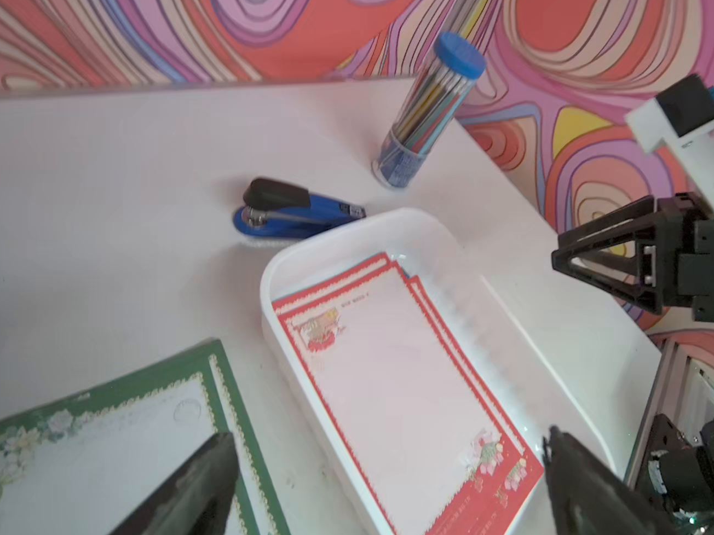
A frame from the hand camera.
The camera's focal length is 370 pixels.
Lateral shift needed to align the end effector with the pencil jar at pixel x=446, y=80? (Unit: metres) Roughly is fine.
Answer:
Right by 0.07 metres.
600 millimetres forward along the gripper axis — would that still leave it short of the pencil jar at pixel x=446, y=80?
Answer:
No.
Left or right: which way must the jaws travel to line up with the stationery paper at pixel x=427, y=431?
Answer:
Right.
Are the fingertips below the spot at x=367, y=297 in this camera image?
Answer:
Yes.
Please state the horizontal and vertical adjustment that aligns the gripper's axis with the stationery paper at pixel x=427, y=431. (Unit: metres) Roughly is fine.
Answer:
Right by 0.04 metres, down by 0.23 metres.
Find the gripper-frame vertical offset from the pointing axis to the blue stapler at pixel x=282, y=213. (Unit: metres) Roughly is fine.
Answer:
Down by 0.06 metres.
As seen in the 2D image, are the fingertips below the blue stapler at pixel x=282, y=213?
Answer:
Yes.
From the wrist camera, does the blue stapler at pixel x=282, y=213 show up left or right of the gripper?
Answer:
Left.
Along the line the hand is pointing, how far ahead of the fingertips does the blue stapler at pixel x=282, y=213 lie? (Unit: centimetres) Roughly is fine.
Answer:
31 centimetres.
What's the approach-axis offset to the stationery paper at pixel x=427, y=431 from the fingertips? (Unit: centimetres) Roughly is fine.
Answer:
19 centimetres.
